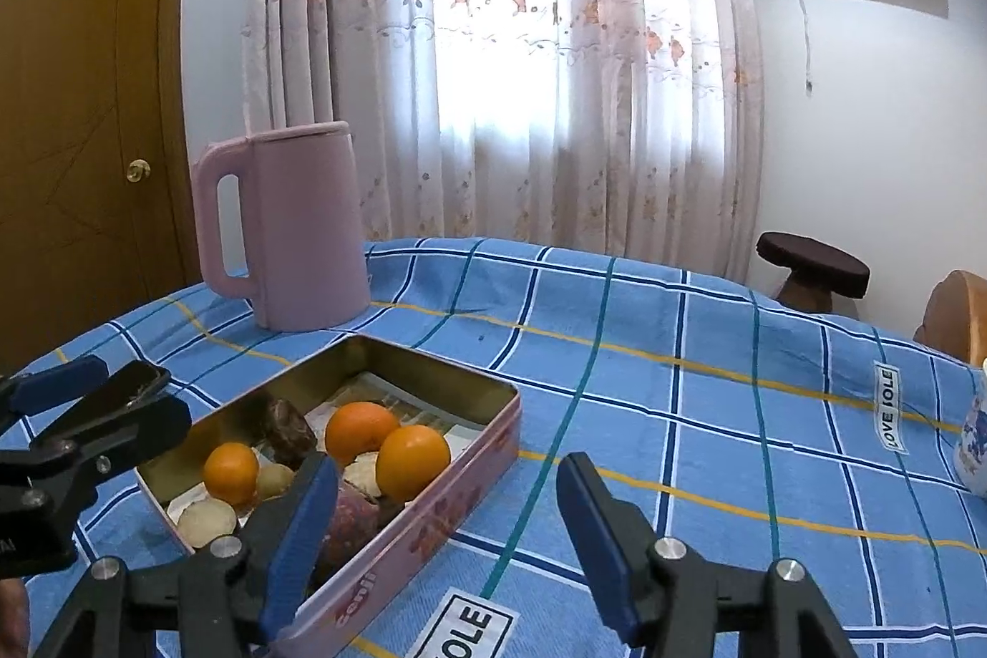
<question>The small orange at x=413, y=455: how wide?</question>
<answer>Around 3.9 centimeters, I'd say.</answer>
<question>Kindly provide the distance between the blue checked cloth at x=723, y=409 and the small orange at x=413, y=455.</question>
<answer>25.2 centimeters or so.</answer>
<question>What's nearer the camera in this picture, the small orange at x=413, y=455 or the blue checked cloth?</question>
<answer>The small orange is nearer.</answer>
